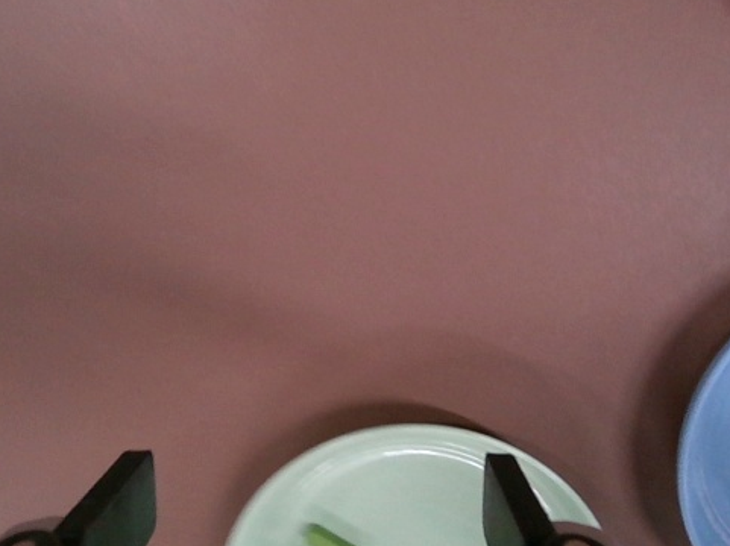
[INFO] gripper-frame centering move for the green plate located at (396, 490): right by 3.2 centimetres / down by 6.8 centimetres
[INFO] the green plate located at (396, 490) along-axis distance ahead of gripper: 13.7 centimetres
